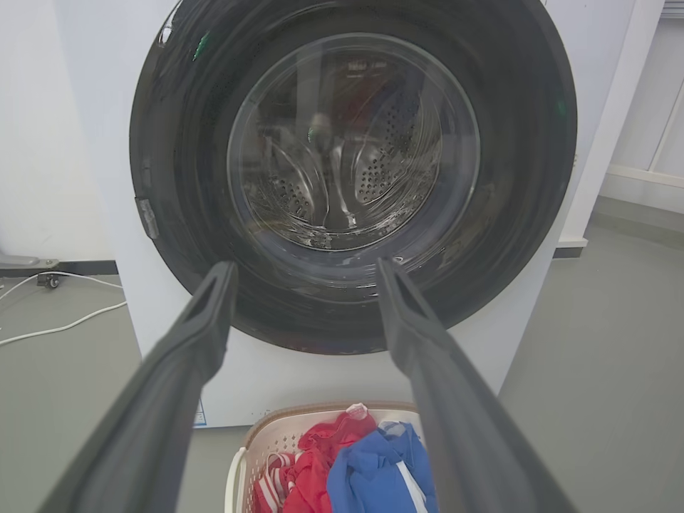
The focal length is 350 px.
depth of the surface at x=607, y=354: 34.3 inches
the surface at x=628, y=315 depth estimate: 39.8 inches
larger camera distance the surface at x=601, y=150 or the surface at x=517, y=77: The surface at x=601, y=150
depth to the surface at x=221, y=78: 13.2 inches
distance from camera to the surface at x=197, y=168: 14.9 inches
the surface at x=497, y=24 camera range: 12.8 inches
